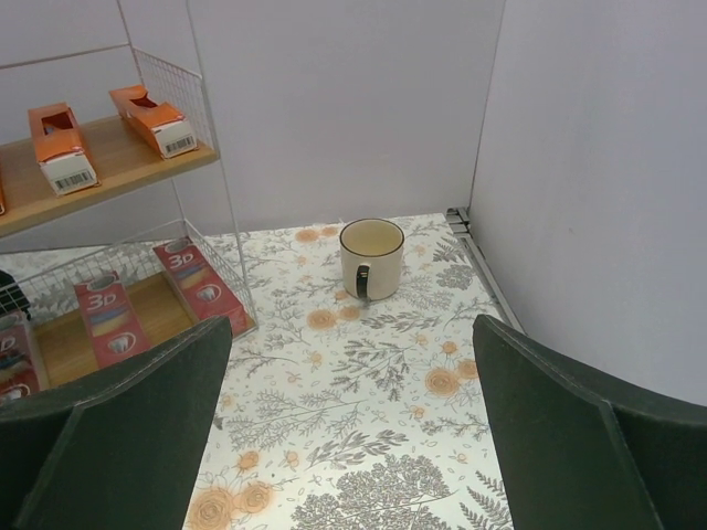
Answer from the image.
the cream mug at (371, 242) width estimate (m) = 0.08
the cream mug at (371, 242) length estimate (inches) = 5
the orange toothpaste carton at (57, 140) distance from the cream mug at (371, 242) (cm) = 37
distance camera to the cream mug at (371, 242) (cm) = 60
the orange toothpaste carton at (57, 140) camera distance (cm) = 37
